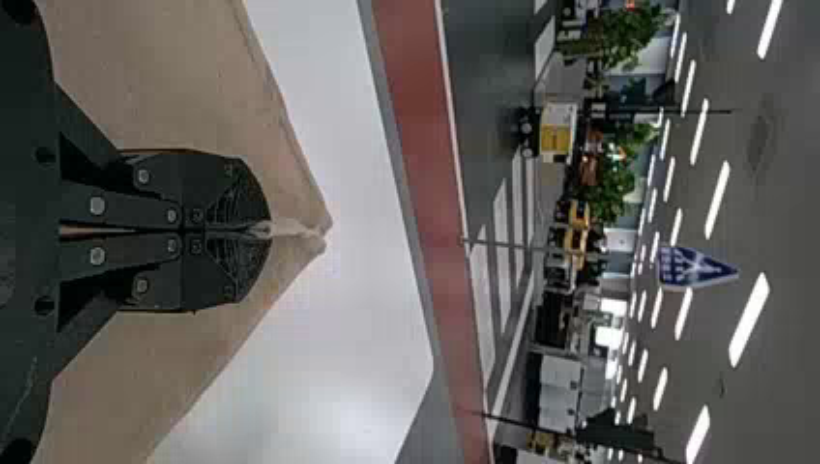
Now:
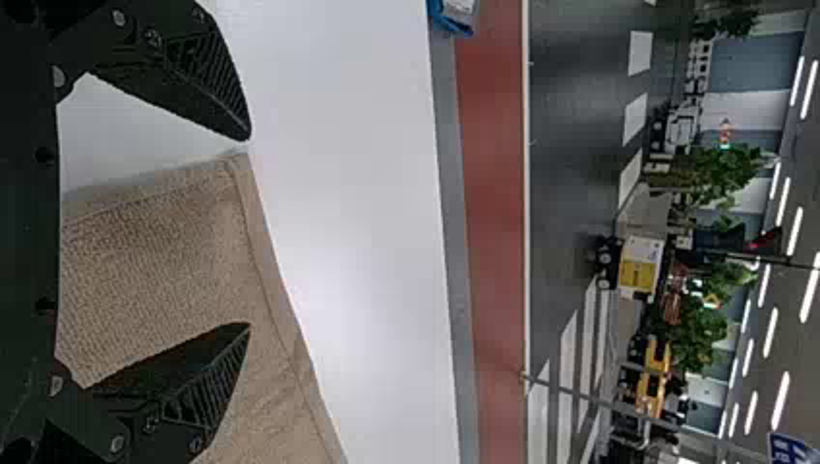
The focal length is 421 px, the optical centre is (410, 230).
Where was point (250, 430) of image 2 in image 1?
[249, 127]
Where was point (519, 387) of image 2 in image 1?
[460, 250]
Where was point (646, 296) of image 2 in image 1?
[565, 158]
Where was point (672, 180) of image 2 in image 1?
[583, 46]
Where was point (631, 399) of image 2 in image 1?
[559, 255]
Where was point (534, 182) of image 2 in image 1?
[451, 54]
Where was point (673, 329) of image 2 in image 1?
[591, 189]
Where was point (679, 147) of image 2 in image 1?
[589, 12]
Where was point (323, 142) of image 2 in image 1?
out of view
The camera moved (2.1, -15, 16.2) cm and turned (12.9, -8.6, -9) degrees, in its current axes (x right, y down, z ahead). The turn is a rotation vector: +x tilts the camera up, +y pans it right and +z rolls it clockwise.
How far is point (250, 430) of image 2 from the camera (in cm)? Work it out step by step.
Same point in image 1: (249, 127)
Lens distortion: small
With the camera's turn undone = (249, 127) rotated by (-12.9, 8.6, 9) degrees = (331, 209)
Disparity in y = 209 − 430 = -221 px
Pixels from centre = 209 − 230 = -21 px
Depth = (focal length × move down − pixels from centre × move ahead) / disparity = (421 × (-15) − (-21) × 16.2) / (-221) = (-6315 − (-340.2)) / (-221) = -5974.8 / (-221) = 27.0 cm
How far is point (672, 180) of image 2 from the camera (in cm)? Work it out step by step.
Same point in image 1: (583, 46)
Lens distortion: small
With the camera's turn undone = (583, 46) rotated by (-12.9, 8.6, 9) degrees = (668, 174)
Disparity in y = 174 − 180 = -6 px, too small to triangulate
Depth by eye ≈ 760.6 cm
